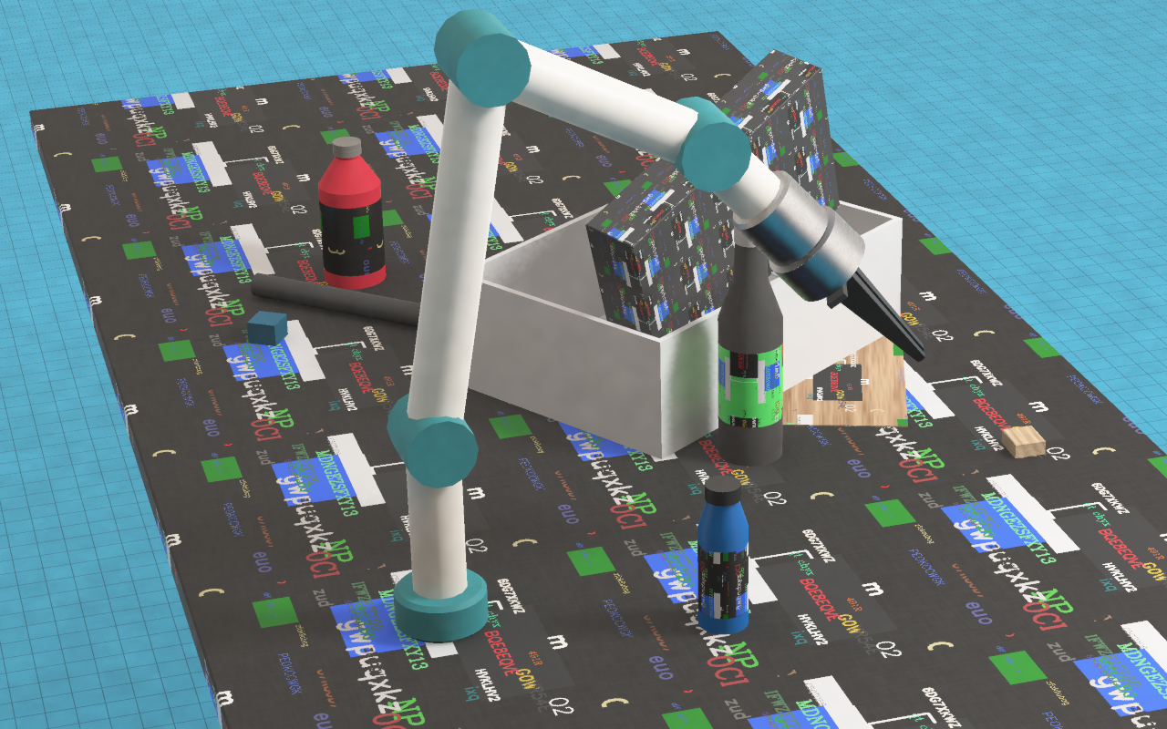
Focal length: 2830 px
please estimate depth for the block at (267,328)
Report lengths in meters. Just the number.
2.88
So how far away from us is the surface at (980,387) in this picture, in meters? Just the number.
2.76
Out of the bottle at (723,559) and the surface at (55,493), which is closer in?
bottle at (723,559)
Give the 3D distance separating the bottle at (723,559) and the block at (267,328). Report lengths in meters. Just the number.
0.74
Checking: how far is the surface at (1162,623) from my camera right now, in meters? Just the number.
2.34
